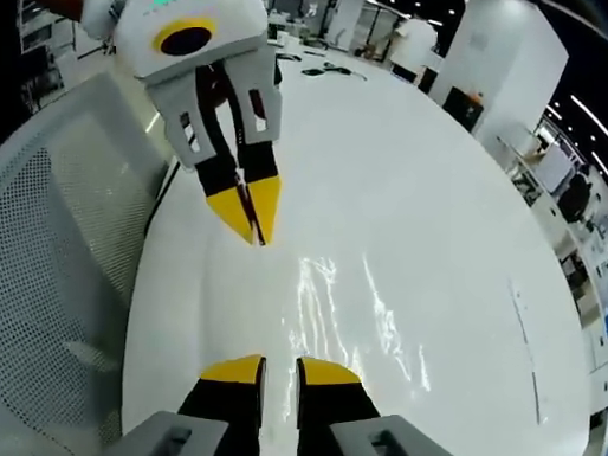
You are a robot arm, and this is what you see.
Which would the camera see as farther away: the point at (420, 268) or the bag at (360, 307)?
It would be the point at (420, 268).

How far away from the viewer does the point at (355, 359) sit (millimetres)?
209 mm, roughly.

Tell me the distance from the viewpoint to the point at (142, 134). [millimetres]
Depth: 258 mm.

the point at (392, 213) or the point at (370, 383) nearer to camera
Going with the point at (370, 383).

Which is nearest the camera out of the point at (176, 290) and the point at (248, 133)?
the point at (248, 133)

